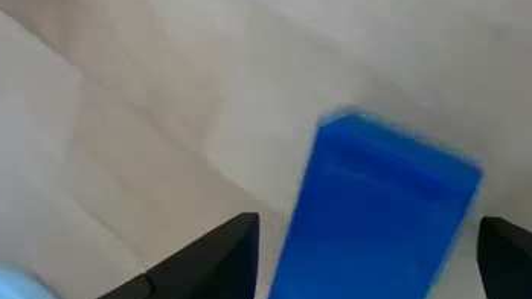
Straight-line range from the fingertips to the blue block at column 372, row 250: 0.6 cm.
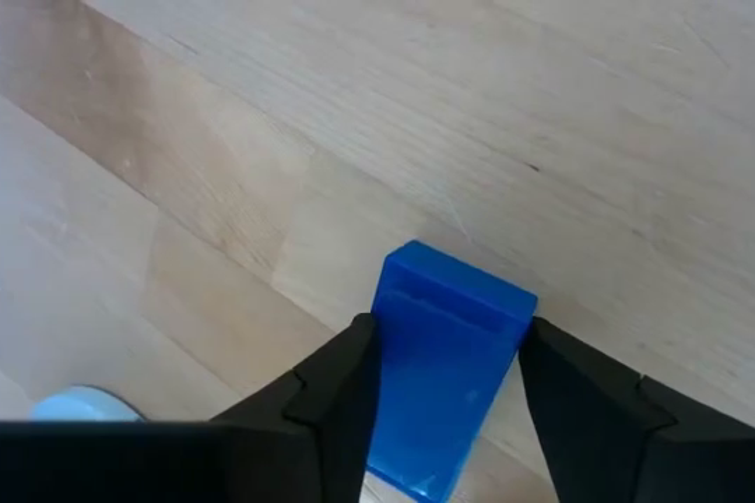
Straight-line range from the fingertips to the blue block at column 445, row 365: 1.6 cm.
